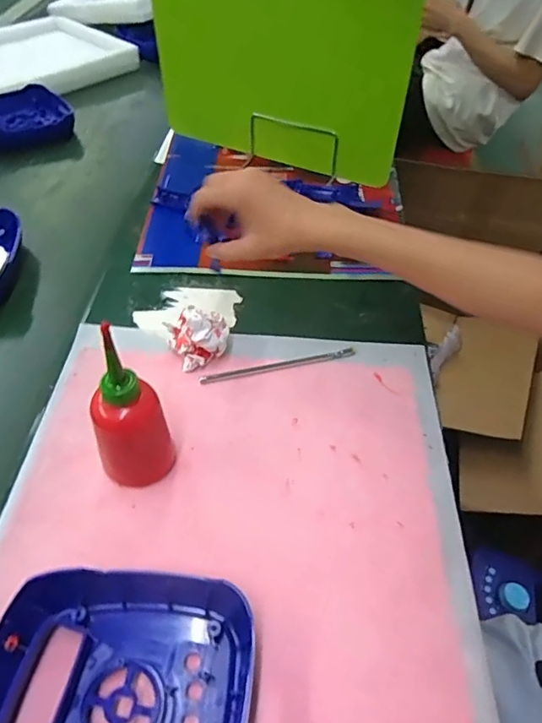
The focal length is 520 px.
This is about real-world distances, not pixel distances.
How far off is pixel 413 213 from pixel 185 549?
104.3 centimetres

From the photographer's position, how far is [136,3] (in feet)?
3.897

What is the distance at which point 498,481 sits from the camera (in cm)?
100.3

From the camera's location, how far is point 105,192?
80.4cm

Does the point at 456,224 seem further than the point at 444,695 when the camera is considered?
Yes

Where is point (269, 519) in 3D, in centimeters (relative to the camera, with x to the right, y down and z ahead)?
(-0.1, 13.8, 45.5)

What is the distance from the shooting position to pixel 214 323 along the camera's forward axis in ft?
1.827

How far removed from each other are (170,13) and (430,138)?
0.935m

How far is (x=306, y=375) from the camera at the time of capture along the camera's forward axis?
0.570 m

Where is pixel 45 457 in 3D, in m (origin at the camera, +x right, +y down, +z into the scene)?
(-0.213, 0.090, 0.490)

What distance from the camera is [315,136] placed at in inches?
32.00

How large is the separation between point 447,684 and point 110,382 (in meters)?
0.339

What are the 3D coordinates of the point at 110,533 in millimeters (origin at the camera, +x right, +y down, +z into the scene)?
(-136, 145, 439)

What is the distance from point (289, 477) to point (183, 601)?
14.2 centimetres

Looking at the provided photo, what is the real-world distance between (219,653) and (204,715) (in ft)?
0.127

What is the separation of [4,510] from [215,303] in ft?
1.082

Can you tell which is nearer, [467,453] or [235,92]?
[235,92]

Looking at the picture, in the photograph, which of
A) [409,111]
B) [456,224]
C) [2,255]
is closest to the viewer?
[2,255]

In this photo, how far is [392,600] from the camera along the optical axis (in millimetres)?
421

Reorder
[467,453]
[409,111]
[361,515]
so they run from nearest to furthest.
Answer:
[361,515] → [467,453] → [409,111]

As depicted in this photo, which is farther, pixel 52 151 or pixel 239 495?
pixel 52 151

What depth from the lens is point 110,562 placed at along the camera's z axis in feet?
1.389

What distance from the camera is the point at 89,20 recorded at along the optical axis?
1.223m
